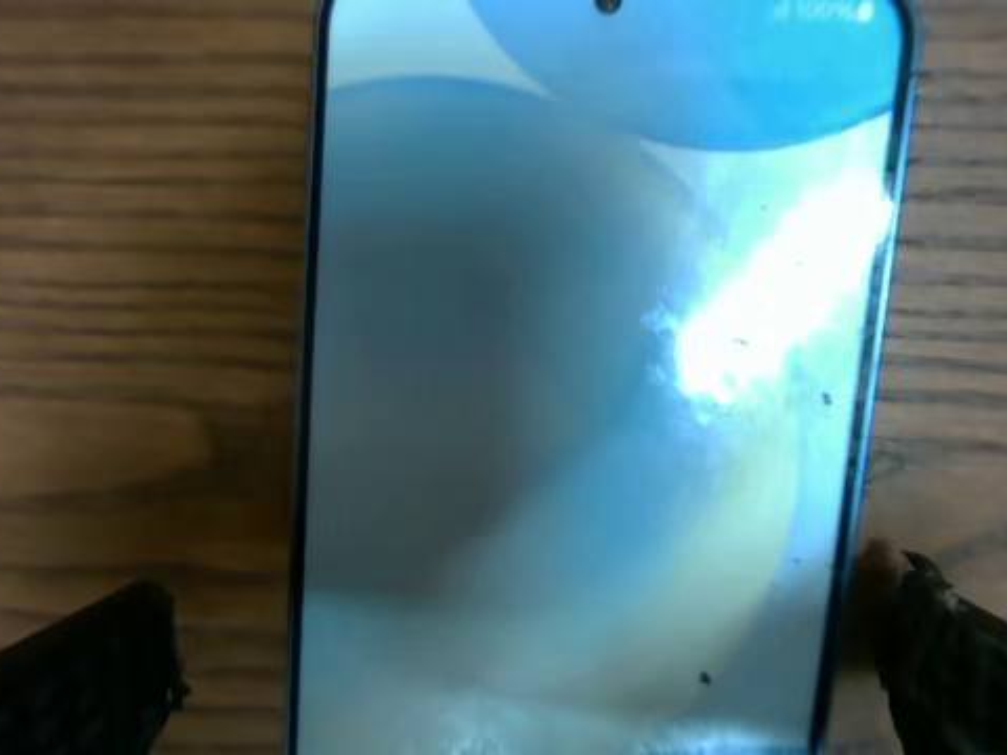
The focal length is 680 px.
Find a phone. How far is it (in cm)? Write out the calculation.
Location: (605, 166)
Endpoints: (306, 364), (874, 389)
Size in pixels = sqrt((874 - 306)**2 + (389 - 364)**2) = 569 px
Physical size ~ 7.4 cm
Depth = focal length * physical size / size in pixels = 680 * 7.4 / 569 = 8.8 cm
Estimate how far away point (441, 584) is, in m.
0.094
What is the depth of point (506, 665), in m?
0.095
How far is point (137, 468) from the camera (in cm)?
10.7
